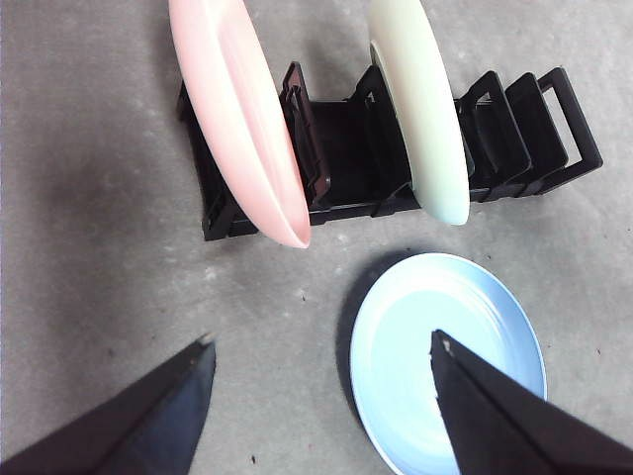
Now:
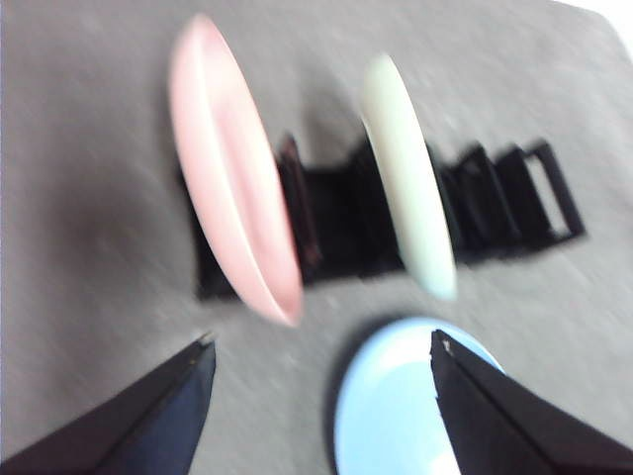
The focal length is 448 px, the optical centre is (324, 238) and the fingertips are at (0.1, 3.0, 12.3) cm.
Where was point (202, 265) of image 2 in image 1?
[209, 201]
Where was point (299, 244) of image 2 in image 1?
[307, 180]
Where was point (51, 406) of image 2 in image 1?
[63, 337]
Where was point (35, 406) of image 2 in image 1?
[46, 337]
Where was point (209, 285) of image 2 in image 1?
[217, 221]
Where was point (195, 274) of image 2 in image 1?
[203, 210]
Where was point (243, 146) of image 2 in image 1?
[245, 73]
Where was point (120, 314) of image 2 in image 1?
[127, 250]
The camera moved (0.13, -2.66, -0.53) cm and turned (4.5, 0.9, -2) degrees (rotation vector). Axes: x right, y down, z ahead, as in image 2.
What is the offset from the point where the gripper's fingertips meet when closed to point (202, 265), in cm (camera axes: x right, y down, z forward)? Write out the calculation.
In image 1: (209, 201)
Lens distortion: small
Without the rotation = (209, 201) rotated by (-4.5, -0.9, 2) degrees = (203, 232)
Parallax in y = 232 − 265 = -33 px
Pixels from centre = 232 − 238 = -6 px
Depth = (focal length × move down − pixels from centre × move ahead) / parallax = (448 × (-2.66) − (-6) × (-0.53)) / (-33) = (-1191.68 − 3.18) / (-33) = -1194.86 / (-33) = 36.2 cm
Right of the camera = (x − centre x) × depth / focal length = (202 − 324) × 36.2 / 448 = -9.9 cm
Down from the camera = (y − centre y) × depth / focal length = (265 − 238) × 36.2 / 448 = 2.2 cm
From the fingertips = (right, down, depth) − fingertips = (-9.9, 2.2, 36.2) − (0.1, 3.0, 12.3) = (-10.0, -0.8, 23.9) cm
Between the fingers? no
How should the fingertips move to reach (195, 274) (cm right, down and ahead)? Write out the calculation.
In image 1: (203, 210)
Lens distortion: small
Without the rotation = (203, 210) rotated by (-4.5, -0.9, 2) degrees = (196, 241)
Parallax in y = 241 − 274 = -33 px
Pixels from centre = 241 − 238 = 3 px
Depth = (focal length × move down − pixels from centre × move ahead) / parallax = (448 × (-2.66) − 3 × (-0.53)) / (-33) = (-1191.68 − (-1.59)) / (-33) = -1190.09 / (-33) = 36.1 cm
Right of the camera = (x − centre x) × depth / focal length = (195 − 324) × 36.1 / 448 = -10.4 cm
Down from the camera = (y − centre y) × depth / focal length = (274 − 238) × 36.1 / 448 = 2.9 cm
From the fingertips = (right, down, depth) − fingertips = (-10.4, 2.9, 36.1) − (0.1, 3.0, 12.3) = (-10.5, -0.1, 23.8) cm
Between the fingers? no
